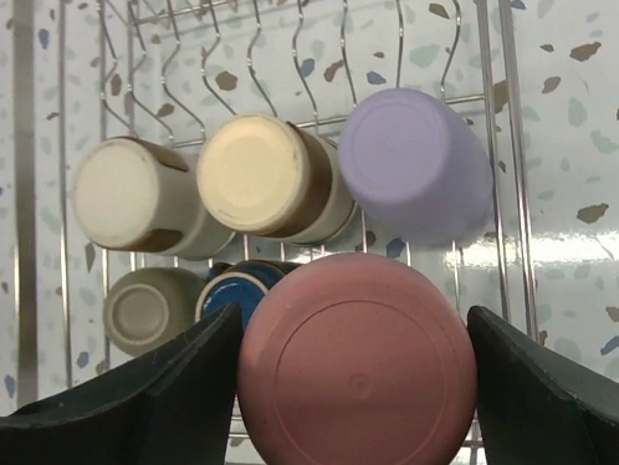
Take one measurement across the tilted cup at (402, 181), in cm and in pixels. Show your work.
Physical size ≈ 6.3 cm
Opposite edges: (363, 210), (472, 131)
Size in the image = √((472 - 363)² + (210 - 131)²) = 135 px
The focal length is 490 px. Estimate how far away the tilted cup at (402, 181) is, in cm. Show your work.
Distance = focal length × physical size / size in the image = 490 × 6.3 / 135 = 22.9 cm
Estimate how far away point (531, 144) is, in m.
0.33
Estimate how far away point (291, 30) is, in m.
0.38
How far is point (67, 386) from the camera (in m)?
0.43
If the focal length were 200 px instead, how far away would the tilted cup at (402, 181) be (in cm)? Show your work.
Distance = focal length × physical size / size in the image = 200 × 6.3 / 135 = 9.3 cm
